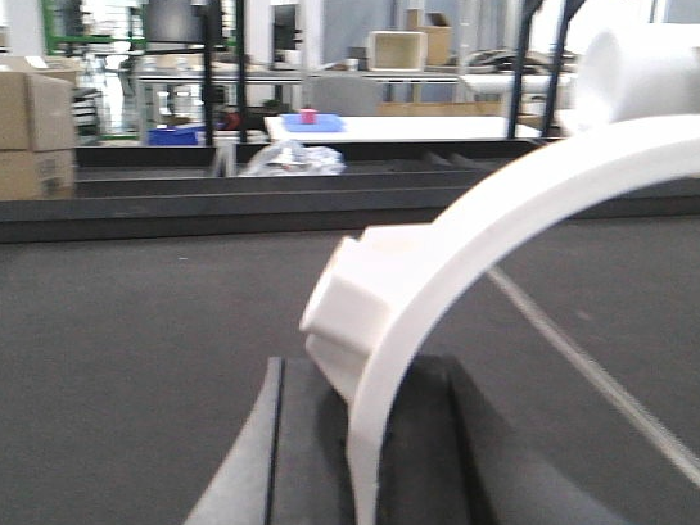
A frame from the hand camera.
Operator: Which one's nearer, the spot at pixel (140, 193) or the spot at pixel (483, 324)?
Robot: spot at pixel (483, 324)
Operator: camera-to-spot at pixel (551, 245) minus camera-to-spot at pixel (44, 312) in cm? Just the number.
Robot: 27.5
Operator: Which is more close to camera, the spot at pixel (640, 290) or the spot at pixel (154, 442)?
Robot: spot at pixel (154, 442)
Operator: Less than 80 cm between the lens and the spot at pixel (18, 253)?
Robot: No
Operator: distance from the spot at pixel (140, 193) to the spot at pixel (640, 290) in cm? Just the number.
Robot: 91.7
